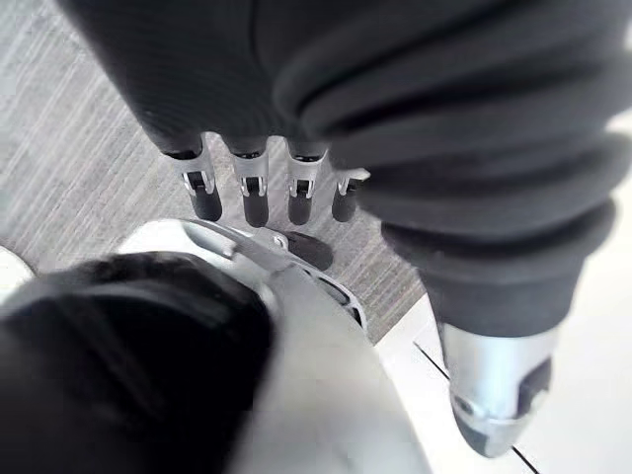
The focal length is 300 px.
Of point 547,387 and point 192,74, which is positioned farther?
point 547,387

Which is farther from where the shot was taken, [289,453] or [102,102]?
[102,102]

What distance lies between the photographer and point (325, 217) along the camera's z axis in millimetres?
552

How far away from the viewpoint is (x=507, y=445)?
102 millimetres

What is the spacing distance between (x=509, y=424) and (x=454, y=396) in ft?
0.056

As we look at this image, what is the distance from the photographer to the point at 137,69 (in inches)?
2.51

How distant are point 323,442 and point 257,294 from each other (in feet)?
0.163

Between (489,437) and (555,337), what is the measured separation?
4.5 cm

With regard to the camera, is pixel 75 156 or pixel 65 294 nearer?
pixel 65 294

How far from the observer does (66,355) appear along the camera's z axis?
0.228 feet

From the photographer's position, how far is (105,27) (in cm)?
5.5

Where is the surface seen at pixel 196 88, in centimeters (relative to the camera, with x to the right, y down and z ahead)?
(-3.0, -3.7, 7.0)

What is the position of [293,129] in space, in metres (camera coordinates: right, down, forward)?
(-0.008, -0.032, 0.083)

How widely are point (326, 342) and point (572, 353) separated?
0.340 metres

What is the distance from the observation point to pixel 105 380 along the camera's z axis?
0.225 ft

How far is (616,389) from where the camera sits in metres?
0.256

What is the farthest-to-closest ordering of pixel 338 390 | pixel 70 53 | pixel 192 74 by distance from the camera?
pixel 70 53
pixel 338 390
pixel 192 74

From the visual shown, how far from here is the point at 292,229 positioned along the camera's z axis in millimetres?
554

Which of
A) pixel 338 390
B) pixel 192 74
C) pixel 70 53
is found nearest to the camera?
pixel 192 74

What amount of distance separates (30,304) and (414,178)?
0.099 m

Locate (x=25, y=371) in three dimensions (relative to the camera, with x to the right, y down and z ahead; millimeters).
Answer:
(-64, 27, 64)

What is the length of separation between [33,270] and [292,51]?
0.732 metres

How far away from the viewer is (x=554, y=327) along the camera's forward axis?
0.073m
